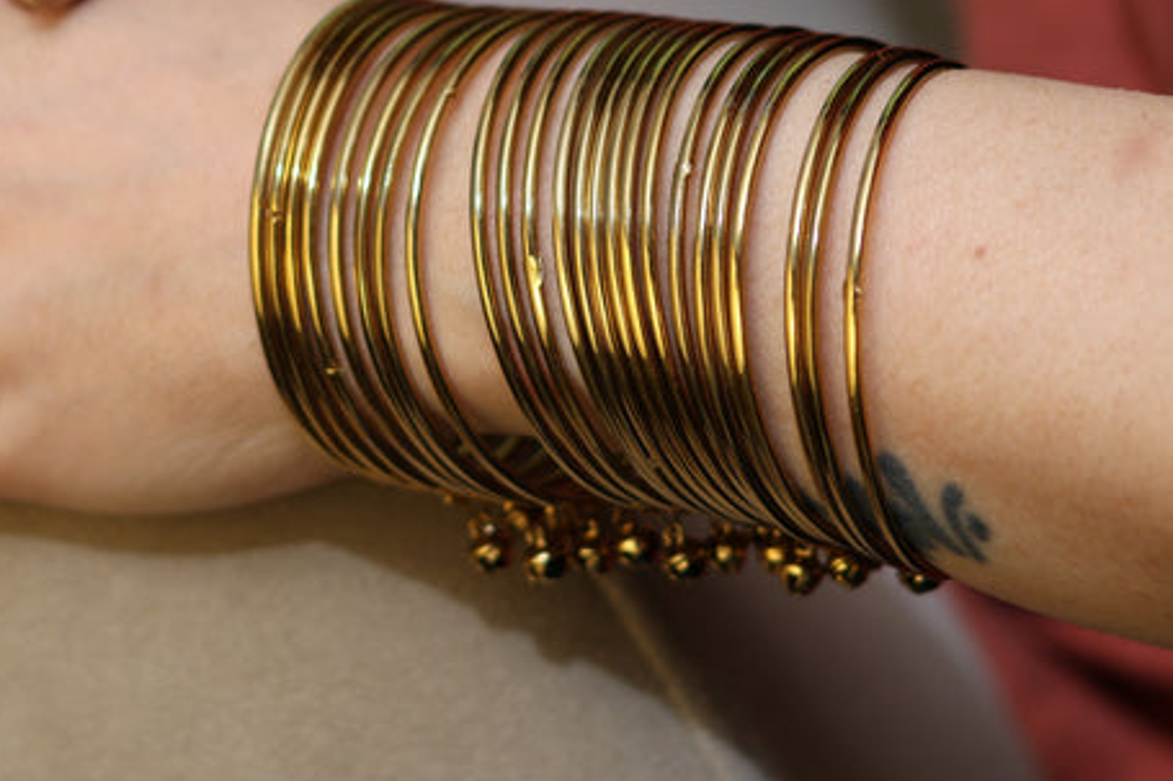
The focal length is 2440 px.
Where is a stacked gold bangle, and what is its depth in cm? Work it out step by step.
Pixel: (581, 282)
Edge pixels: (282, 86), (937, 576)
Size in pixels = √((937 − 282)² + (576 − 86)²) = 818 px
Physical size ≈ 10.3 cm
Distance = focal length × physical size / size in pixels = 2440 × 10.3 / 818 = 30.7 cm
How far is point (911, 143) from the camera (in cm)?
29.6
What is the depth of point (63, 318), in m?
0.328
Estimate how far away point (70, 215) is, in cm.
32.9
